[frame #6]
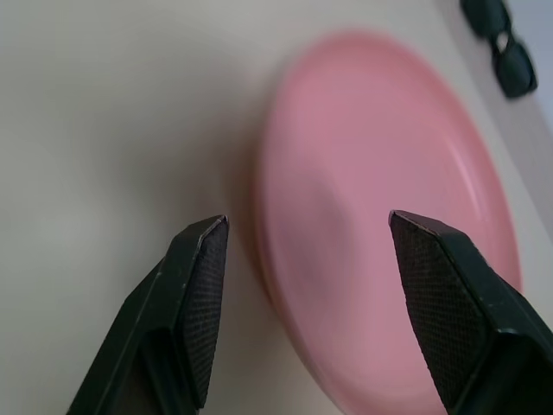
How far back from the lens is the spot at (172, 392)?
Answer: Looks like 6.4 cm.
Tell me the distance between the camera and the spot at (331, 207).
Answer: The depth is 15.3 cm.
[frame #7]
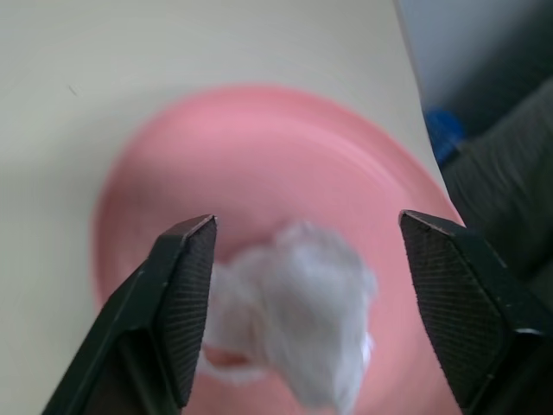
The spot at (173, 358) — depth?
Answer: The spot at (173, 358) sits about 6.5 cm away.
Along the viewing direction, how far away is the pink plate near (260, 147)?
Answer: About 20.6 cm from the camera.
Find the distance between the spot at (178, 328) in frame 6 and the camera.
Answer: About 6.1 cm from the camera.
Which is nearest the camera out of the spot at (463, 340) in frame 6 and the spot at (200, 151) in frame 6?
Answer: Should be the spot at (463, 340) in frame 6.
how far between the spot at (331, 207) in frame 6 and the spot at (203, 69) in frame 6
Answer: Estimated: 8.1 cm.
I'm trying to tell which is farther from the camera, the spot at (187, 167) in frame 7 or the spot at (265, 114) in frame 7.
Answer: Farther: the spot at (265, 114) in frame 7
